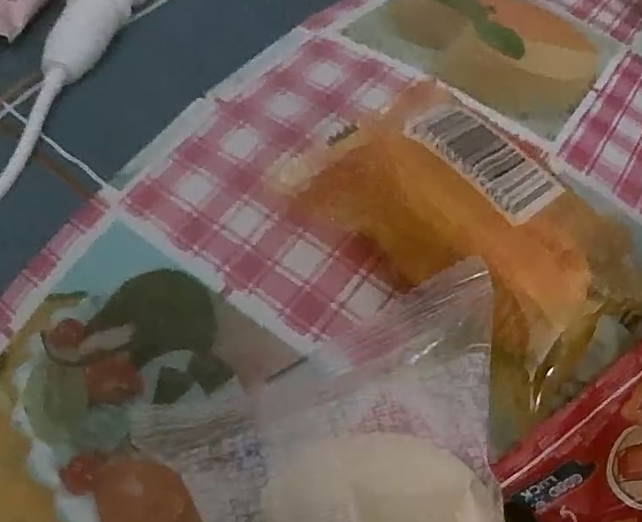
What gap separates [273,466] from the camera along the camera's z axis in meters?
0.095

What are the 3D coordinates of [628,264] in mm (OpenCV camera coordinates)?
(118, -3, 187)

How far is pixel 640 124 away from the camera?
22.8cm

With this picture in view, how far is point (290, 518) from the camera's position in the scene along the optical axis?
0.089 metres

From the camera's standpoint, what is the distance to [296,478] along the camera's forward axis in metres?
0.093

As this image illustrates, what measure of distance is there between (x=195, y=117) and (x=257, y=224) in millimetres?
66

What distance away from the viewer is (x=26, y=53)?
26.1cm

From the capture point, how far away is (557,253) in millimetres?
141

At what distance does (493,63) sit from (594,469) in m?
0.194

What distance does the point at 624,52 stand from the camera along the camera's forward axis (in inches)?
10.20

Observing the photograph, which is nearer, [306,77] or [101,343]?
[101,343]

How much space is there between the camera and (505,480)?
137 mm

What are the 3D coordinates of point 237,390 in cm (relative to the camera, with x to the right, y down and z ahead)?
(-2.6, 4.0, 16.4)

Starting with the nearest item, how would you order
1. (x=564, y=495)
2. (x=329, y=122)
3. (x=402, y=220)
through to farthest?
(x=564, y=495), (x=402, y=220), (x=329, y=122)

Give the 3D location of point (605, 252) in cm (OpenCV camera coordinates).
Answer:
(10.8, -0.7, 18.9)

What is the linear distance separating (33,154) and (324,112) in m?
0.131

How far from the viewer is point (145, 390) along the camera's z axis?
0.164 m

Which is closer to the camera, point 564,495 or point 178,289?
point 564,495

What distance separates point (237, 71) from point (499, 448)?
0.635 feet

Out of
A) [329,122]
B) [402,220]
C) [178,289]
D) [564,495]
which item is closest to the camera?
[564,495]

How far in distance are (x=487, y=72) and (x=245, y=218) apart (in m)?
0.136

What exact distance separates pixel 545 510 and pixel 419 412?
6.1 cm

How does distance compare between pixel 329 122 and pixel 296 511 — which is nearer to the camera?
pixel 296 511
